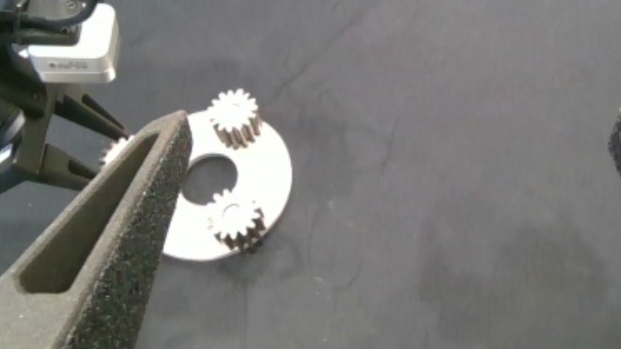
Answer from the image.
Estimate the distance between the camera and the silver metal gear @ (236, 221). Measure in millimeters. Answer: Approx. 408 millimetres
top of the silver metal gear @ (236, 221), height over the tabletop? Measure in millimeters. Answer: Approx. 30 millimetres
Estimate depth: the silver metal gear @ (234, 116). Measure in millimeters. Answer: Approx. 431 millimetres
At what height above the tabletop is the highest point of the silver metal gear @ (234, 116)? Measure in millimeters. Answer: Approx. 49 millimetres
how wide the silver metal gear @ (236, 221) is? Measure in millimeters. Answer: Approx. 47 millimetres
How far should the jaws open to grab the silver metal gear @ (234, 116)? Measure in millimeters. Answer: Approx. 36 millimetres
